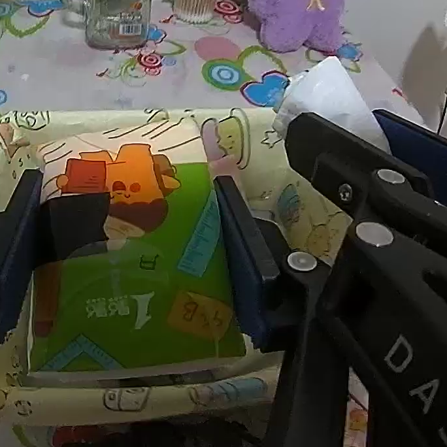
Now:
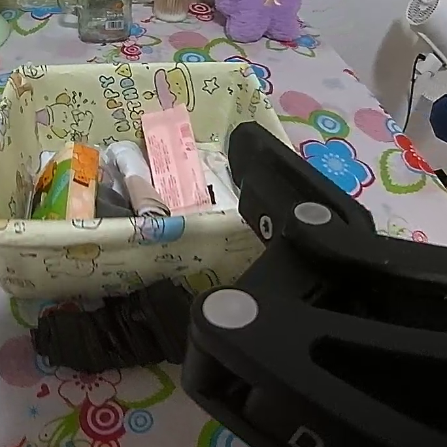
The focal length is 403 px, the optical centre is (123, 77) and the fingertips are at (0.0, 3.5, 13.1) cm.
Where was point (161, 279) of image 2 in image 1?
[212, 417]
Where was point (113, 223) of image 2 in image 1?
[162, 398]
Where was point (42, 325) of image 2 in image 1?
out of view
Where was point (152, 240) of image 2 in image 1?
[217, 405]
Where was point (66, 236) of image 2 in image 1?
[94, 417]
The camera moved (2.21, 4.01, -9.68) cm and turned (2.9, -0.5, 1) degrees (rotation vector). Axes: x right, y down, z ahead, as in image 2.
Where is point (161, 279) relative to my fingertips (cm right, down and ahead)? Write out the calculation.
In image 1: (212, 417)
Lens distortion: too large to triangulate
Estimated depth ~ 21.5 cm
Right of the camera ~ 2.2 cm
Down from the camera ~ 11.8 cm
From the fingertips = (right, down, depth) - fingertips = (2.2, 11.8, 21.5) - (0.0, 3.5, 13.1) = (2.2, 8.3, 8.4) cm
Between the fingers? no
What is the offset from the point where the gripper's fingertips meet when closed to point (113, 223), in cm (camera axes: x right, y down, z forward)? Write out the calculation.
In image 1: (162, 398)
Lens distortion: too large to triangulate
Estimated depth ~ 19.5 cm
Right of the camera ~ -0.5 cm
Down from the camera ~ 7.4 cm
From the fingertips = (right, down, depth) - fingertips = (-0.5, 7.4, 19.5) - (0.0, 3.5, 13.1) = (-0.5, 3.9, 6.4) cm
Between the fingers? no
